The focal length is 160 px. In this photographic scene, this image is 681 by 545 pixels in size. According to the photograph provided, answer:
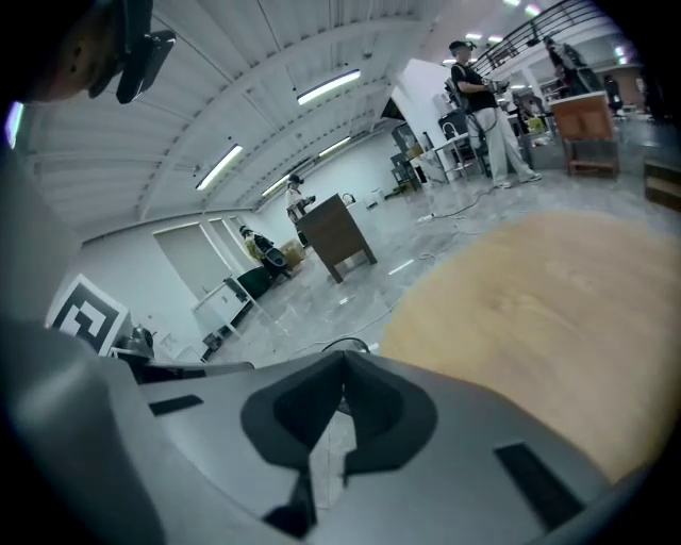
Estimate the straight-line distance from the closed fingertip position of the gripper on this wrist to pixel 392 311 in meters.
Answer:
0.84

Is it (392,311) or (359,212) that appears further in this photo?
(359,212)

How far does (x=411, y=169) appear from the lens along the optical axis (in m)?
3.76

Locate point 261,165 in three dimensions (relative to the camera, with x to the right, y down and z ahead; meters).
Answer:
(-2.224, -2.852, 3.520)

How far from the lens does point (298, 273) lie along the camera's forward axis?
10.297ft

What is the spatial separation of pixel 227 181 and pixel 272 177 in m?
1.69

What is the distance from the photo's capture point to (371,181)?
5035 mm

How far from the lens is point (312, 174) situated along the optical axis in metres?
4.97

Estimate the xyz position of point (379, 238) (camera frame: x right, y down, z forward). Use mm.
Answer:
(461, -455, 2107)

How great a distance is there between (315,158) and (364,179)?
1813 millimetres

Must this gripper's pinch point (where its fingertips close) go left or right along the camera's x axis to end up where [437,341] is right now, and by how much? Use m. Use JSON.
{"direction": "right", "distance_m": 0.117}

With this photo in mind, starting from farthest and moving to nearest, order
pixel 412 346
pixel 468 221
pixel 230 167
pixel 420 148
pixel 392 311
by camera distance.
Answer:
pixel 420 148, pixel 230 167, pixel 468 221, pixel 392 311, pixel 412 346

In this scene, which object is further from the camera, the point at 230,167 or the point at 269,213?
the point at 269,213

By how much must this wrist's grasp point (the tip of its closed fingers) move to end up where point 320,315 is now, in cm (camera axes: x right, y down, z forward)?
(-19.2, 29.9, 118.3)

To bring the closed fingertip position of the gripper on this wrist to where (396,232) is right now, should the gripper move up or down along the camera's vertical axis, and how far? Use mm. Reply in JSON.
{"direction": "up", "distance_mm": 564}

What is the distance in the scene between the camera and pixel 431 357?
15.6 cm

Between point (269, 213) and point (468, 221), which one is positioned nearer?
point (468, 221)

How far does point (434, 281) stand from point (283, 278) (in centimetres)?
367.5

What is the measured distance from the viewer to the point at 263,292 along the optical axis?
11.455 ft

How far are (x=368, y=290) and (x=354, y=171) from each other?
16.865 feet

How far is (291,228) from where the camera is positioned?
5626mm

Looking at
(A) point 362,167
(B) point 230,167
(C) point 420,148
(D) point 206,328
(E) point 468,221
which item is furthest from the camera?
(A) point 362,167

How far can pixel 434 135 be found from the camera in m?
2.52

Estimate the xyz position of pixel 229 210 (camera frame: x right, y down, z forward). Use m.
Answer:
(-3.716, -2.014, 4.322)

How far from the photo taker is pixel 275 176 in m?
4.34

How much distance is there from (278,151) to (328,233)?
378.1cm

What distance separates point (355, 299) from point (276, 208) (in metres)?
5.50
